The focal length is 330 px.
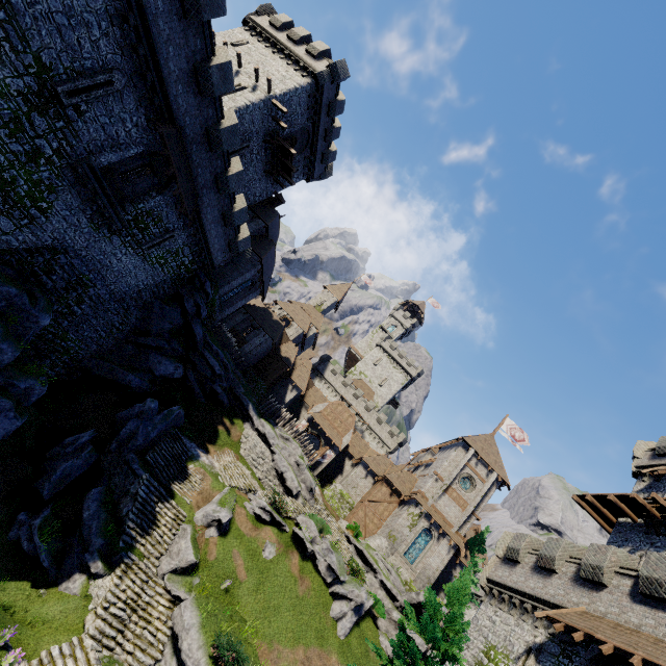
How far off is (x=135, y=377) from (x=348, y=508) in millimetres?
27767

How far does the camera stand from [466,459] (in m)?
37.7

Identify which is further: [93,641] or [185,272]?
[185,272]

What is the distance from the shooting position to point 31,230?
1612 centimetres

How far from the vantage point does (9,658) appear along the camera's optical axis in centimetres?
1144

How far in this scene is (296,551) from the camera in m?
25.1

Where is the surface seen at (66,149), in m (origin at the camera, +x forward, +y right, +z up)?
(14.73, -11.81, 8.13)

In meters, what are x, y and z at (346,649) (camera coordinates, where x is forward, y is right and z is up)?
(22.44, 0.88, -21.35)

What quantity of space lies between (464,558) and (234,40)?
5572 cm

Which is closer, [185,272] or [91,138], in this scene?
[91,138]

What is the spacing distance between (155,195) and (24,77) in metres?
7.38

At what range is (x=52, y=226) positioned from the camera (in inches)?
656

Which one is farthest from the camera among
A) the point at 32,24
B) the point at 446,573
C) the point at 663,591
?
the point at 446,573

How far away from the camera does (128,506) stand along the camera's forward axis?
727 inches

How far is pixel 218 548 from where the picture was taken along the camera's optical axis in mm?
21250

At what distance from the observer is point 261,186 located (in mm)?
33094

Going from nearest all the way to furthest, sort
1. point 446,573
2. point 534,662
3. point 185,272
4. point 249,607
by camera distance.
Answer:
point 534,662 → point 249,607 → point 185,272 → point 446,573

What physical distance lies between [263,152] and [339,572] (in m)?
35.2

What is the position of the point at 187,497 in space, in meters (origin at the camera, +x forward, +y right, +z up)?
(22.45, -9.79, -11.12)

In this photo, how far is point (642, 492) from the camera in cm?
2572

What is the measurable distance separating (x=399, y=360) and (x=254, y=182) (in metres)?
49.0

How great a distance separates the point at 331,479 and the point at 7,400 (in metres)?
34.9

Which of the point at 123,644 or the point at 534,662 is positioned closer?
the point at 123,644
